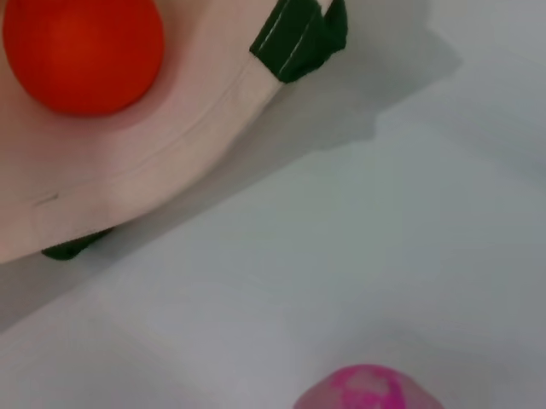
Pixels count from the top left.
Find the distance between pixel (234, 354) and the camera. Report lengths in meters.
About 0.230 meters from the camera.
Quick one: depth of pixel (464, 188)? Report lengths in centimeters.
I'd estimate 24.9 centimeters.
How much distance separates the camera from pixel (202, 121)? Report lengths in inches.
10.0 inches.
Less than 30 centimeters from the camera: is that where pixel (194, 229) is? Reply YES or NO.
YES
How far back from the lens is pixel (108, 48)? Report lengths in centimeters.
Somewhere near 24.4 centimeters.
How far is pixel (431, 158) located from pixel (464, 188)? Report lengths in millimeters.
The distance is about 22 millimeters.
